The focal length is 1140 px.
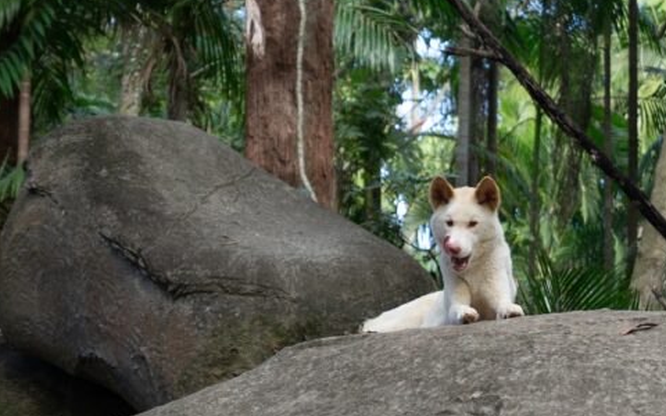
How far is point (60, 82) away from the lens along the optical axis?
1256 centimetres

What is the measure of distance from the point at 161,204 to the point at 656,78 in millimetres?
21892

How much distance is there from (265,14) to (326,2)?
0.68 metres

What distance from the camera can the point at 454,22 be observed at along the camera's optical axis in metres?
13.5

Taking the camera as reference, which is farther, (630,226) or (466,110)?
(630,226)

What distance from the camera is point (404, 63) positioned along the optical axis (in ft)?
43.3

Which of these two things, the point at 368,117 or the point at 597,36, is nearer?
the point at 368,117

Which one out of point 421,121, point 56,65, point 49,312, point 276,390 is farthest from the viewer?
point 421,121

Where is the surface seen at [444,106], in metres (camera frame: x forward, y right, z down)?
(24.62, 2.41, -2.20)

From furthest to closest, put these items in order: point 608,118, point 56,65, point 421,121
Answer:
point 421,121
point 608,118
point 56,65

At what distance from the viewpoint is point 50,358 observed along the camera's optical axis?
7.48 m

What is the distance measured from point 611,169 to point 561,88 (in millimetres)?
12143

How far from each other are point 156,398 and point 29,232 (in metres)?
1.61

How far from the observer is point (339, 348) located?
528 centimetres

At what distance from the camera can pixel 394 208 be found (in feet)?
47.9

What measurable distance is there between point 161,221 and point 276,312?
1028 millimetres

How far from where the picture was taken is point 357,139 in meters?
13.5

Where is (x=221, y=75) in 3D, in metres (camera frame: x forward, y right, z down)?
(12.79, -1.23, -1.46)

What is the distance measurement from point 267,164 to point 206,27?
3.24m

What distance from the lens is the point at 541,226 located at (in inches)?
1082

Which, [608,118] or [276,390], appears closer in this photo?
[276,390]

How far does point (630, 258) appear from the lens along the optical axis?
1595cm

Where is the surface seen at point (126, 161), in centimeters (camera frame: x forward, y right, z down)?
(765, -135, -31)
